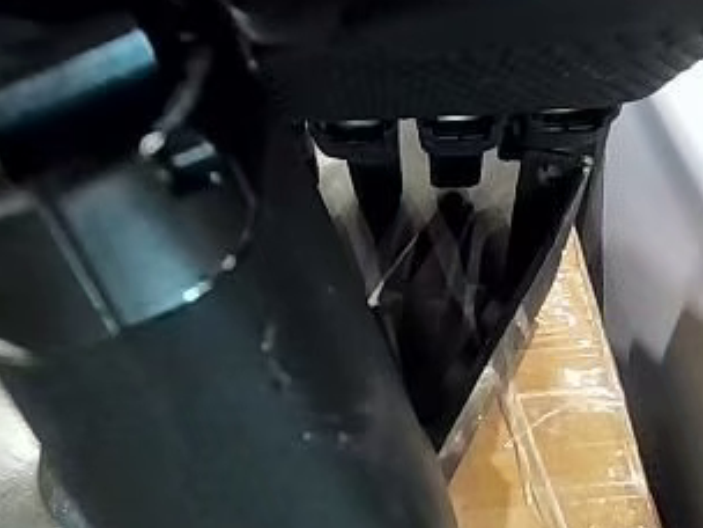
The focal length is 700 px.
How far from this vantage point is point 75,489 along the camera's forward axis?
6.4 centimetres

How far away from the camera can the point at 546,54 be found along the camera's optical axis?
6.9cm

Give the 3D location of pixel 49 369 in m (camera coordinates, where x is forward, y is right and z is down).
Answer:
(0.058, -0.024, 0.009)

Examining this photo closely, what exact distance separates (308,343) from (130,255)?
0.018m

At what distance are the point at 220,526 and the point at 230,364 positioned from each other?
1.7cm

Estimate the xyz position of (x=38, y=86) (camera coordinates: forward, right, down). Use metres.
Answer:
(0.057, -0.023, -0.013)

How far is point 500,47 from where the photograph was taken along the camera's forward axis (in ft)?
0.220

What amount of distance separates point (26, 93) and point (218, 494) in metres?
0.036

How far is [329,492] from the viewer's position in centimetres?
6.7

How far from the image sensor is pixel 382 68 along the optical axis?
0.226 feet

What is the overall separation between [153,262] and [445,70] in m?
0.034

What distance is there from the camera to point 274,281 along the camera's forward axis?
6.2cm

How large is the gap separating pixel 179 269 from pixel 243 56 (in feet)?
0.063

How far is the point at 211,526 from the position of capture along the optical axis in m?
0.064

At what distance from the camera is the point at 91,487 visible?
0.063 m

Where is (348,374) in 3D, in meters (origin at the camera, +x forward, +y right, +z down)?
(0.068, 0.000, 0.011)

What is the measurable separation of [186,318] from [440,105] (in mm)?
39

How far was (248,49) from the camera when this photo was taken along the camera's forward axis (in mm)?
63
